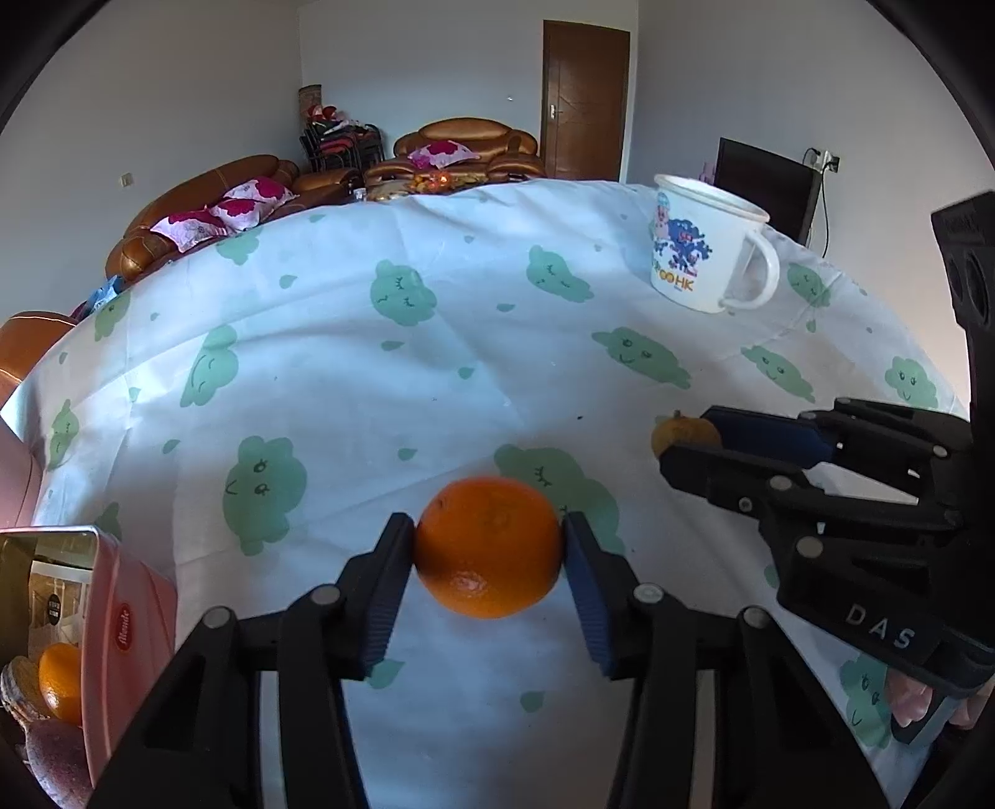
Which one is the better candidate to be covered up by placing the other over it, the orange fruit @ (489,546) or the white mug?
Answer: The orange fruit.
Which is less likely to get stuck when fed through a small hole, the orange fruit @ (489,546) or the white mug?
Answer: The orange fruit.
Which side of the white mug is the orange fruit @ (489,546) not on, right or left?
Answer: Right.
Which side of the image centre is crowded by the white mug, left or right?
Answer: Right.
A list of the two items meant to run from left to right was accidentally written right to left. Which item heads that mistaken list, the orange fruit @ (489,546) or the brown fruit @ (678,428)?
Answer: The brown fruit.
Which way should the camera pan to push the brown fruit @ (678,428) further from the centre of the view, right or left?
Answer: Left.
